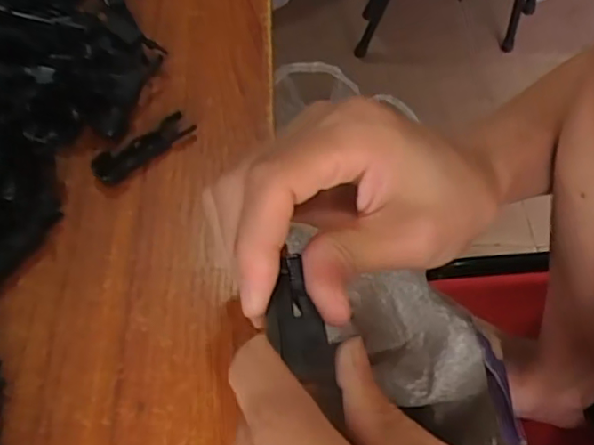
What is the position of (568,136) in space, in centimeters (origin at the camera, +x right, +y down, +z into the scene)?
(11.8, -3.7, 24.7)

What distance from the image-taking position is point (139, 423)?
8.66 inches

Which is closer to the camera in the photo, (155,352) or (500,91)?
(155,352)

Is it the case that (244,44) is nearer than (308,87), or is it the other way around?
(244,44)

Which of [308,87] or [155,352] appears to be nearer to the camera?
[155,352]

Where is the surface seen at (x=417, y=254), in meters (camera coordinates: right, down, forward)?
(0.041, 0.011, 0.194)

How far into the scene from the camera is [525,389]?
15.36 inches

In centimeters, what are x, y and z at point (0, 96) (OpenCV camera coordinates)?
(-13.4, -5.7, 25.6)

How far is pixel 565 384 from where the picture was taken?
373 mm

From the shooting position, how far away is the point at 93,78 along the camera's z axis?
0.289 meters

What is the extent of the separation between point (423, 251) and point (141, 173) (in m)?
0.153

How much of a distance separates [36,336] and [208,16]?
0.217 meters

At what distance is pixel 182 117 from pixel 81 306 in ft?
0.367

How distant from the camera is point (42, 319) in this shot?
24.0cm

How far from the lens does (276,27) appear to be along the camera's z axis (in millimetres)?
1283

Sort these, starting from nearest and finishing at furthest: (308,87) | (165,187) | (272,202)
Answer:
(272,202), (165,187), (308,87)

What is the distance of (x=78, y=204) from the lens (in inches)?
10.69

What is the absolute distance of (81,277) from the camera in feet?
0.826

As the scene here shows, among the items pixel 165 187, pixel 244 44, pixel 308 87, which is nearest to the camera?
pixel 165 187

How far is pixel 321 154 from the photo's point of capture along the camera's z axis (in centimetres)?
17.7

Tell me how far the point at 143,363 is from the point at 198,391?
26 mm

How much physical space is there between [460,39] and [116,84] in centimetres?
111.3

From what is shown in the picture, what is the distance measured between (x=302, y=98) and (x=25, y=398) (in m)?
0.678
